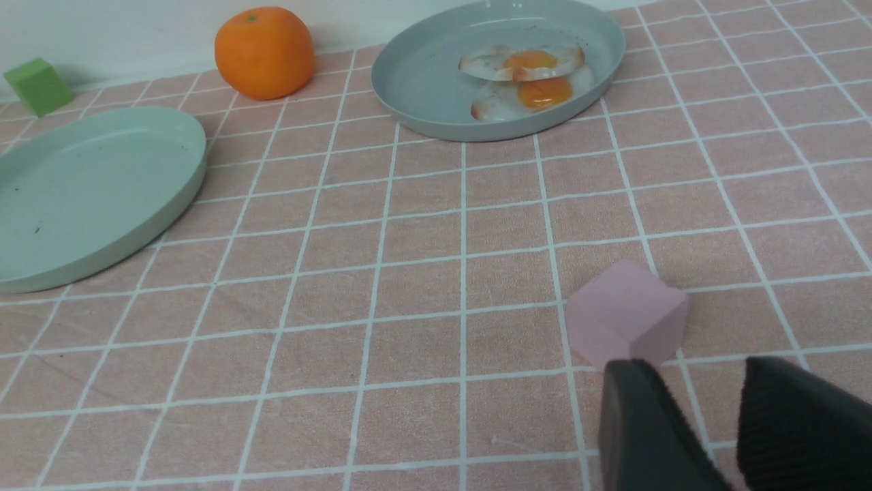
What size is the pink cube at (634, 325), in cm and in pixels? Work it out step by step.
True size: about 5.1 cm
Endpoints: (578, 291), (675, 351)
Apparent size = sqrt((675 - 578)^2 + (351 - 291)^2) = 114 px
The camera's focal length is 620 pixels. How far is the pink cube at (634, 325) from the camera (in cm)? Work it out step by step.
Distance = focal length * true size / apparent size = 620 * 5.1 / 114 = 27.7 cm
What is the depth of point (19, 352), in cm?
34.4
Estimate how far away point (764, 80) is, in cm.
40.9
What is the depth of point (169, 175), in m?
0.442
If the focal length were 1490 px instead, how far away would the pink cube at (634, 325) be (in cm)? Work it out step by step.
Distance = focal length * true size / apparent size = 1490 * 5.1 / 114 = 66.7 cm
